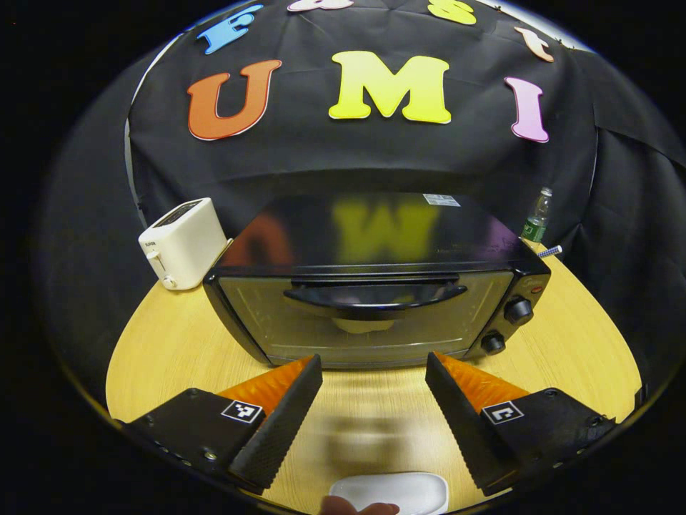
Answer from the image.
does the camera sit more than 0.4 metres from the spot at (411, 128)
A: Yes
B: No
A: Yes

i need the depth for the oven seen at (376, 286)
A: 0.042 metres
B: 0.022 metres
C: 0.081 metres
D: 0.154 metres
D: 0.154 metres

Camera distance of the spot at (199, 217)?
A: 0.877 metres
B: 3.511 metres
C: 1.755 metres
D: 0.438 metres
D: 0.438 metres

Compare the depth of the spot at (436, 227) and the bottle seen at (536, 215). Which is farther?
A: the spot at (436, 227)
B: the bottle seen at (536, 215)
B: the bottle seen at (536, 215)

